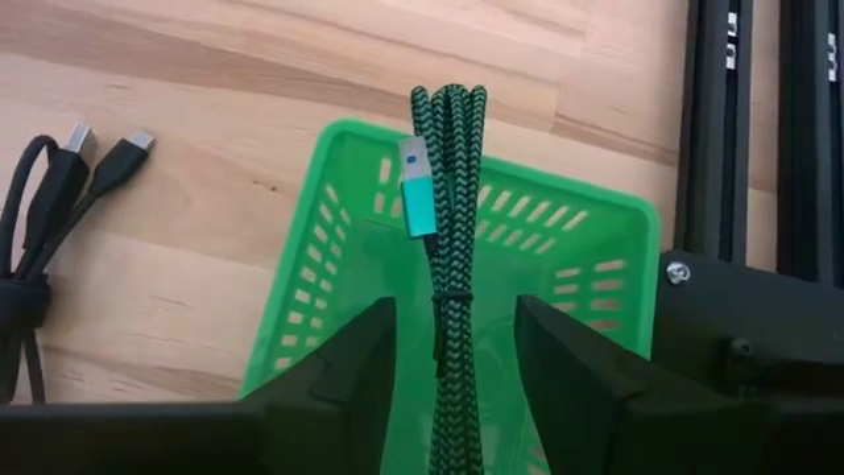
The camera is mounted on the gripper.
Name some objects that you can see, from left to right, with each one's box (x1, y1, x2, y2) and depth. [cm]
1. black usb cable: [0, 125, 154, 404]; 16.1 cm
2. green plastic basket: [241, 120, 659, 475]; 16.3 cm
3. green braided usb cable: [411, 84, 487, 475]; 10.9 cm
4. black metal rail: [674, 0, 753, 264]; 19.7 cm
5. black metal rail: [777, 0, 844, 288]; 20.5 cm

